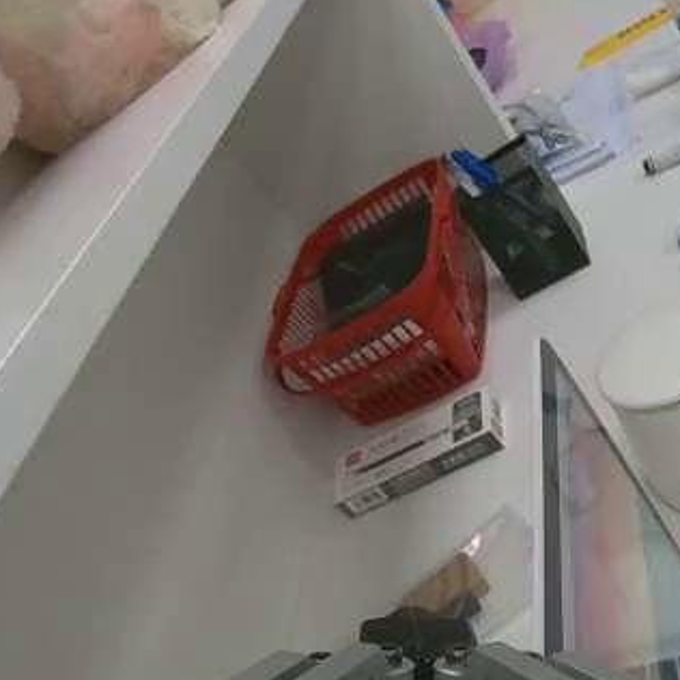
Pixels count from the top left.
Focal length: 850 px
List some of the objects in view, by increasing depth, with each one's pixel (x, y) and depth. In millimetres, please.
- clear plastic packet: [487, 582], 541 mm
- small white box: [465, 429], 652 mm
- red plastic basket: [427, 343], 690 mm
- black pen holder: [528, 229], 727 mm
- blue marker: [480, 173], 753 mm
- clear plastic packet: [590, 125], 905 mm

